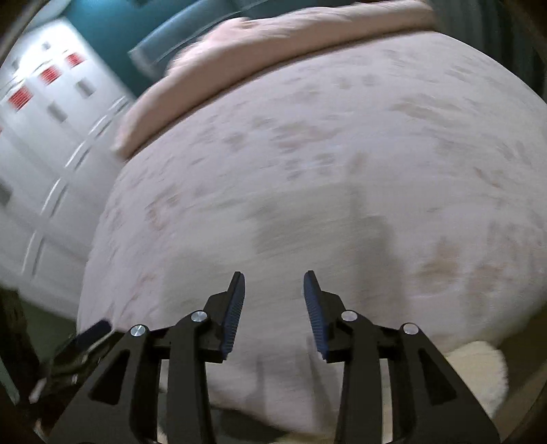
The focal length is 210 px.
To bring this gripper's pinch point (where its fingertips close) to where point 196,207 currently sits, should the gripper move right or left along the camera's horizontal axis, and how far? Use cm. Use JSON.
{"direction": "left", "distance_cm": 15.0}

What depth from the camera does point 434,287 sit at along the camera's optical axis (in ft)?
0.539

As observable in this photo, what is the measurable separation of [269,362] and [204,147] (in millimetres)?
494

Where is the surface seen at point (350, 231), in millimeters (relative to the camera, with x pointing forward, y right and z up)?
(236, 89, -11)

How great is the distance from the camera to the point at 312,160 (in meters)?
0.323

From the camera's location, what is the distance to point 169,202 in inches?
17.64

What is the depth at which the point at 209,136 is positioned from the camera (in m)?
0.524

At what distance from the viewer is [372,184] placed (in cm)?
25.5

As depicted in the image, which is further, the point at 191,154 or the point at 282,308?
the point at 191,154

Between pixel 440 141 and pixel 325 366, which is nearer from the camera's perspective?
pixel 325 366

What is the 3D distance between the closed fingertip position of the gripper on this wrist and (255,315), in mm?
115

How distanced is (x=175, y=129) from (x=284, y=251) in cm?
71.6

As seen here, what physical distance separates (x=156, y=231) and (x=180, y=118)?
59.2 centimetres

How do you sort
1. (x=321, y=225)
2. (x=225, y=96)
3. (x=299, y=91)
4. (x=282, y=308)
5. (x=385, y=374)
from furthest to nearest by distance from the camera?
1. (x=225, y=96)
2. (x=299, y=91)
3. (x=321, y=225)
4. (x=282, y=308)
5. (x=385, y=374)

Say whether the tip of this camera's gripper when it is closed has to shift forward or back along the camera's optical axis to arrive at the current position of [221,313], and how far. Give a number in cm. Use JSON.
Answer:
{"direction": "back", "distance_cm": 4.4}

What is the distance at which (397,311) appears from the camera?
17.2 centimetres

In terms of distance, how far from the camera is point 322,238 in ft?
0.800

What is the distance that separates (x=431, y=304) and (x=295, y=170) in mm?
267

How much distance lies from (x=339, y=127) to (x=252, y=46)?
0.563m

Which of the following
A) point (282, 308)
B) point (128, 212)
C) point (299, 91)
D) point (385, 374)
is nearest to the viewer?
point (385, 374)

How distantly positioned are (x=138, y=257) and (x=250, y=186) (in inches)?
12.05

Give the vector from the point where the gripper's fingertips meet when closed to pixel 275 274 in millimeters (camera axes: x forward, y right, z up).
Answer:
(108, 1, -23)

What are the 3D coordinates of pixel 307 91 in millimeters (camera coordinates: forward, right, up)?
(443, 83, 322)

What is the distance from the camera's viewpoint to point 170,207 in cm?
43.4

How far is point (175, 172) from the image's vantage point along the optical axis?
507mm

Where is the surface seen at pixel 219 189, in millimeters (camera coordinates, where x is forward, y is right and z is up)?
(383, -101, 61)

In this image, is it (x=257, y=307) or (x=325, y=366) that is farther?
(x=257, y=307)
